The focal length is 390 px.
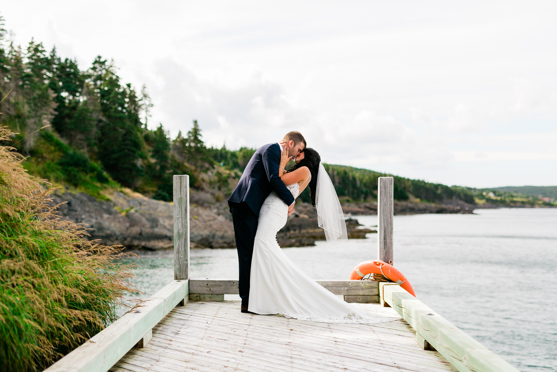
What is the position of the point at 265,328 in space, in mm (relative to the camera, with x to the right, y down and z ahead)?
(-140, 1534, 4234)

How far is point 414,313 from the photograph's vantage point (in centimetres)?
404

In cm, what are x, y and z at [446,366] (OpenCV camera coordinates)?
(139, 150, 327)

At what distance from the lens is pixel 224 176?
56.9 meters

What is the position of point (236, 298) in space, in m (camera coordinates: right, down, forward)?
(-1.92, 5.18, 18.22)

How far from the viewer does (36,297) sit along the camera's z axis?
8.41 ft

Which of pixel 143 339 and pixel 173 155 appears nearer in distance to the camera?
pixel 143 339

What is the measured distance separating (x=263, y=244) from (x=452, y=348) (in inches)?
93.5

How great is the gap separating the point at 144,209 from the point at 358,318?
3366 cm

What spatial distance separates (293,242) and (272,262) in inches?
1424

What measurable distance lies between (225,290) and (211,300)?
27 cm

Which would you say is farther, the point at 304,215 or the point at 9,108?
the point at 304,215

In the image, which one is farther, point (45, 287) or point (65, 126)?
point (65, 126)

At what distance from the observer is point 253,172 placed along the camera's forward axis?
4.98 meters

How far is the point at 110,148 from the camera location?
45.1 meters

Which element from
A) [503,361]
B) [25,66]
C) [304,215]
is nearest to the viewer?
[503,361]

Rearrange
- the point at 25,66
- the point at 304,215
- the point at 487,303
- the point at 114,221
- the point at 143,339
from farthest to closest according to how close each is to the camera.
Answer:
the point at 304,215 → the point at 25,66 → the point at 114,221 → the point at 487,303 → the point at 143,339

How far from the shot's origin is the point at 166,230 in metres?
35.3

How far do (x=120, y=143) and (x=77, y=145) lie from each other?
443cm

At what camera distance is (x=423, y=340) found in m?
3.74

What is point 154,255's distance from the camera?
106ft

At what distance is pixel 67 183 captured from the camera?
3503 centimetres

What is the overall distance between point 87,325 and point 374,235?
51172 mm
